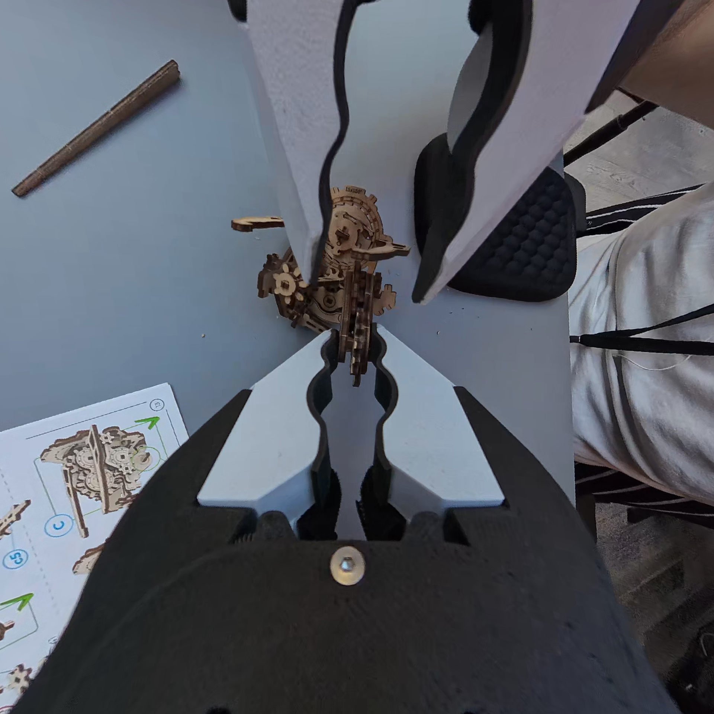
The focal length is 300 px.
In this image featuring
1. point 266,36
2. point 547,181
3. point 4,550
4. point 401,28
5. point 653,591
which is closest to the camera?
point 266,36

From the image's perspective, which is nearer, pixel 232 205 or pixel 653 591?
pixel 232 205

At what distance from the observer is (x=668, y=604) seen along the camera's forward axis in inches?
69.46

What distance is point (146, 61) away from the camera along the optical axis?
0.161 m

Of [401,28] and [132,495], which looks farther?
[401,28]

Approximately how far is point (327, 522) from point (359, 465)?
0.041 m

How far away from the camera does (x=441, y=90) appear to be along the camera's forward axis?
0.818 ft

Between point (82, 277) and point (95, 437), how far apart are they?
0.078m

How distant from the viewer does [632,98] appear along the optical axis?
179.5cm

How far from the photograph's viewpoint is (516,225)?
0.255 meters

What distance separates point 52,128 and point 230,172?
0.257 feet

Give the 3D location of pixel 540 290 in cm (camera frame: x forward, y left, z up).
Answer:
(26.6, -16.3, 5.9)

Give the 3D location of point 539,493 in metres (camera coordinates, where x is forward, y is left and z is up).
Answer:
(0.065, -0.040, -0.030)

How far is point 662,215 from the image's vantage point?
0.346m

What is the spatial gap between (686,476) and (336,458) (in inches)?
15.10

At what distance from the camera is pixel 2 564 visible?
0.130m

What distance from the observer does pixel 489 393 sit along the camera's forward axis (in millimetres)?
259
